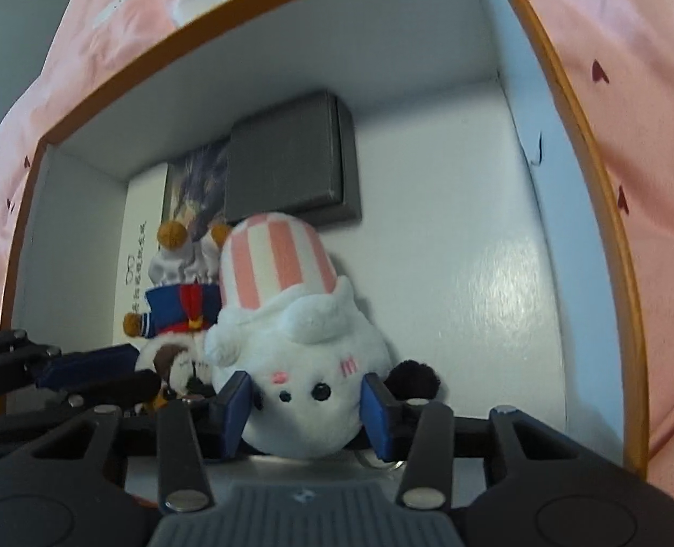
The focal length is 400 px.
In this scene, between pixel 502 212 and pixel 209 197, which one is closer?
pixel 502 212

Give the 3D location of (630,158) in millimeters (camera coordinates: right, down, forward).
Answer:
(148, -58, 155)

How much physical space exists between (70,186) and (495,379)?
0.299 meters

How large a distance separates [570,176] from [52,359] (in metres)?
0.226

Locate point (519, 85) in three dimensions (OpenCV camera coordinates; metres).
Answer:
(0.083, -0.084, 0.153)

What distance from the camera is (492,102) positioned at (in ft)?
0.679

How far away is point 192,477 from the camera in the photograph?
0.196ft

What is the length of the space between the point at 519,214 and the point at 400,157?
2.97 inches

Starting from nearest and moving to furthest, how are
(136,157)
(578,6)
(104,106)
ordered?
1. (578,6)
2. (104,106)
3. (136,157)

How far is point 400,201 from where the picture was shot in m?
0.218

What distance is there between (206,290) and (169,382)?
0.161 ft

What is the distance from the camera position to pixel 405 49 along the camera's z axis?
0.188 meters

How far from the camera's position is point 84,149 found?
24.0 centimetres

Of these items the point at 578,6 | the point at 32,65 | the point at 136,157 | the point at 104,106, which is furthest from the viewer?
the point at 32,65

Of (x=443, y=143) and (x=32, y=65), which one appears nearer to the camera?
(x=443, y=143)

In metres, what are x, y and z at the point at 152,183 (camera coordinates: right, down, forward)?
(-0.135, -0.068, 0.269)

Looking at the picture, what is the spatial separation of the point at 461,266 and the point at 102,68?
0.396 meters

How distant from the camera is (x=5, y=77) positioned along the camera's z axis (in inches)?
35.68

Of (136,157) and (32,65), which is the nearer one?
(136,157)

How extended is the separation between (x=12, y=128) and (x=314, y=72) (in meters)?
0.476

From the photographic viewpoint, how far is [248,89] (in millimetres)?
215

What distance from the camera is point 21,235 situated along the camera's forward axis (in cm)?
20.2

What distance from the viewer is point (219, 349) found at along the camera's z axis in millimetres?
141
